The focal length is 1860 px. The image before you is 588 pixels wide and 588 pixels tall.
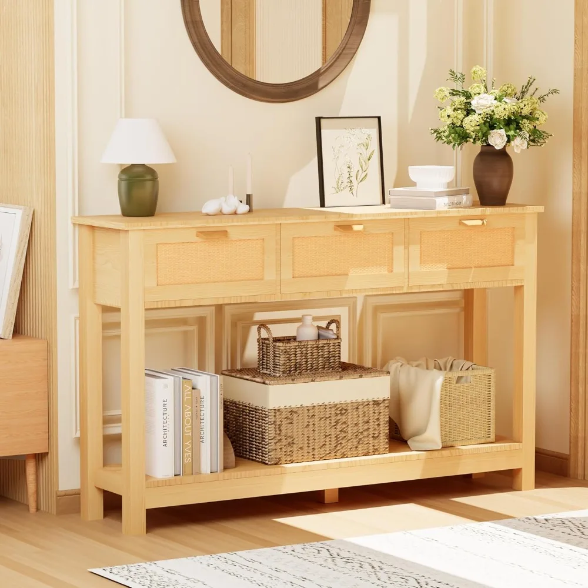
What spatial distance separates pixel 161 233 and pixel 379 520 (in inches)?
46.9

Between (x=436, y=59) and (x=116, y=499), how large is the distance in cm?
211

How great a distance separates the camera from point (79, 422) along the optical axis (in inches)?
242

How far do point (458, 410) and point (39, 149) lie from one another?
5.69 feet

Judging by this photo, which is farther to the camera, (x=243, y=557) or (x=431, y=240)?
(x=431, y=240)

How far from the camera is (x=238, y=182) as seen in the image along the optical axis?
6.54m

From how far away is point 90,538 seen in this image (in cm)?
564

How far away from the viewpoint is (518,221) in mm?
6519

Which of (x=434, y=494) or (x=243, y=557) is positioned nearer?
(x=243, y=557)

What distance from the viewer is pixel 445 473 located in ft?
21.1

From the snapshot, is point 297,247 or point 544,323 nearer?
point 297,247

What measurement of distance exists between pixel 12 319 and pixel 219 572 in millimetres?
1449

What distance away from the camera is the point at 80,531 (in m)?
5.76

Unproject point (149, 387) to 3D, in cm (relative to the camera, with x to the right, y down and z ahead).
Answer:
(-45, 29, 579)

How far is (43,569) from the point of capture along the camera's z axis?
514 centimetres

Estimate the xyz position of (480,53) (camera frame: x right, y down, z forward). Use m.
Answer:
(0.73, -0.94, 7.27)

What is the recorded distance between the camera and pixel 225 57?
642 centimetres

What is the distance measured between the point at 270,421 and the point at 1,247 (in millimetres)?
1064

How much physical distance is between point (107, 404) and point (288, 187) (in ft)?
3.50

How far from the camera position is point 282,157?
666cm

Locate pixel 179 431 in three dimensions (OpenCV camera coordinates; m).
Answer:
(-0.36, 0.43, 5.80)
